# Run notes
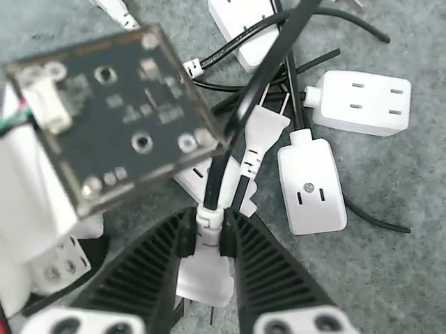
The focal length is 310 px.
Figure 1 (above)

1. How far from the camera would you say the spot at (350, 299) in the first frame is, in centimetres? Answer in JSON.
{"estimate_cm": 18.9}
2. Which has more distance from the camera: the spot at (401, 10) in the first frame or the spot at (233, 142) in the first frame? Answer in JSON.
{"estimate": "spot at (401, 10) in the first frame"}
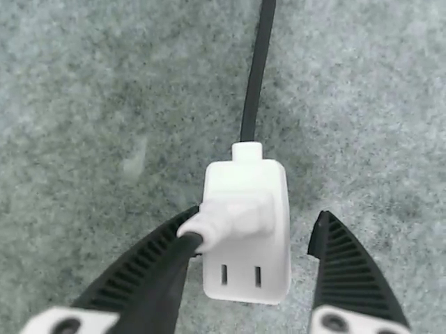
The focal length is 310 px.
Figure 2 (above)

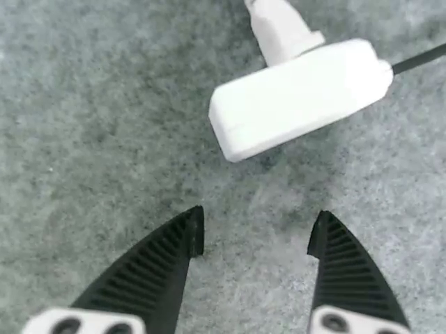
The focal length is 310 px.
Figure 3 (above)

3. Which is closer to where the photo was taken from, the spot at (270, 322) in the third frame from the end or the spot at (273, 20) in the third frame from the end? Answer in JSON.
{"estimate": "spot at (270, 322) in the third frame from the end"}
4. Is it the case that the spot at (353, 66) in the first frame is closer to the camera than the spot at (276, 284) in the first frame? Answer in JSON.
{"estimate": false}
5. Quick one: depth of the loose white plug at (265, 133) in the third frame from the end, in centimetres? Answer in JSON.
{"estimate_cm": 17.4}
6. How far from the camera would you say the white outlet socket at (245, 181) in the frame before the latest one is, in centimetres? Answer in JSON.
{"estimate_cm": 11.2}
